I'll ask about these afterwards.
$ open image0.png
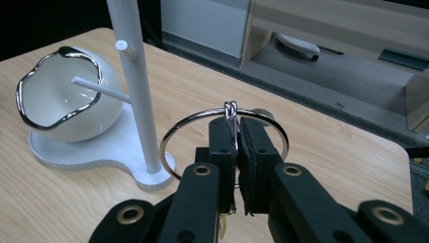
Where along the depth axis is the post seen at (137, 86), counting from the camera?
0.197 metres.

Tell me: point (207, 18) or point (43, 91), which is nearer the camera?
Point (43, 91).

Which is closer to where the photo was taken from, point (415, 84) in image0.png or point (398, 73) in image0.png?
Point (415, 84) in image0.png.

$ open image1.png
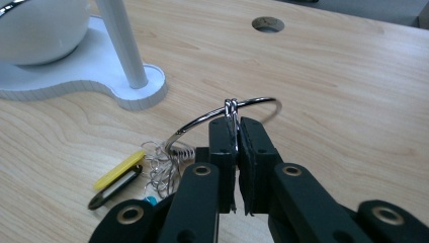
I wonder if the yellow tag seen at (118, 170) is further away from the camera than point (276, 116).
No.

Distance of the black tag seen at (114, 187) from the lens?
0.172 metres.

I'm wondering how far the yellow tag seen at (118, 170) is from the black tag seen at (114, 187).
0.015 metres.

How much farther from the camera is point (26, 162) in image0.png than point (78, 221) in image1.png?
0.148 metres.

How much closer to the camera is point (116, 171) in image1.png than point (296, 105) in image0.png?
0.270 metres.

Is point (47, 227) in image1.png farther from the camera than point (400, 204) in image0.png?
No.

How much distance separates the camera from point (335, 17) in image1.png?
0.345 metres.

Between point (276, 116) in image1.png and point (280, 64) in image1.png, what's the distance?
0.087 metres.

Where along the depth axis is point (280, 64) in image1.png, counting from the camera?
0.273 metres.

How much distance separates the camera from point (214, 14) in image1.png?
0.354 metres.

